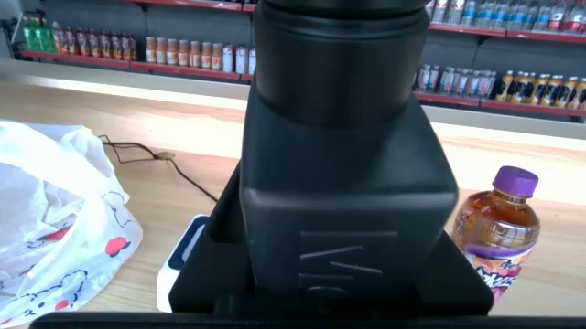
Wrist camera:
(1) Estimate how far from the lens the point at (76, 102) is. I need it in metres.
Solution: It's roughly 0.629 m from the lens.
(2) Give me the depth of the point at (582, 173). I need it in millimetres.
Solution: Approximately 542 mm.
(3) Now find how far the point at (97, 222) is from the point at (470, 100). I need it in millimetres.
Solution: The distance is about 1814 mm.
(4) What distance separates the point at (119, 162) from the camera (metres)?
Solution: The depth is 0.648 m.
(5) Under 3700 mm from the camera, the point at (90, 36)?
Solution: yes
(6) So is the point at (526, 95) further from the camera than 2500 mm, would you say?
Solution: no
